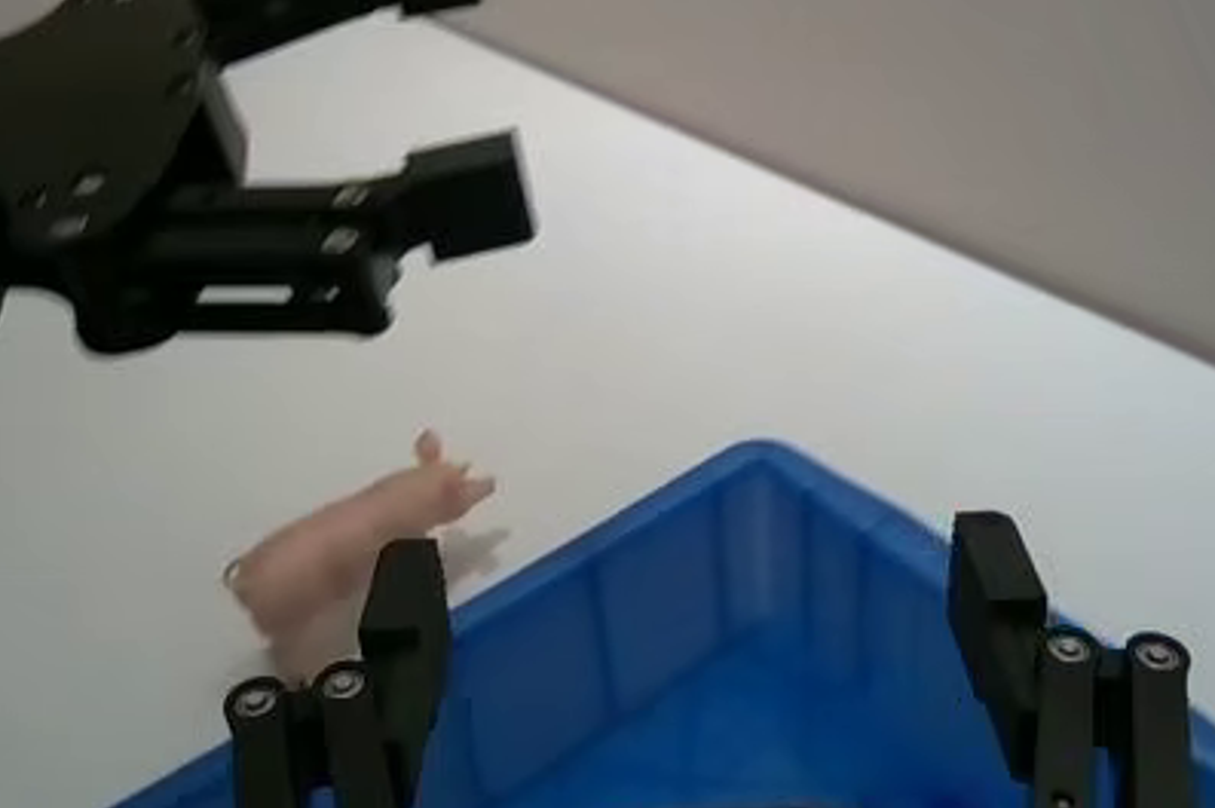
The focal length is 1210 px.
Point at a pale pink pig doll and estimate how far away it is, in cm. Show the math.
Pixel: (304, 579)
Opposite edges: (258, 627), (483, 478)
Apparent span = √((483 − 258)² + (627 − 478)²) = 270 px
Actual span ≈ 8.8 cm
Distance from the camera = focal length × actual span ÷ apparent span = 1210 × 8.8 ÷ 270 = 39.4 cm
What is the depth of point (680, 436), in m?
0.491
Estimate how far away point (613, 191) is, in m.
0.675
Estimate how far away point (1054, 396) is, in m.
0.493
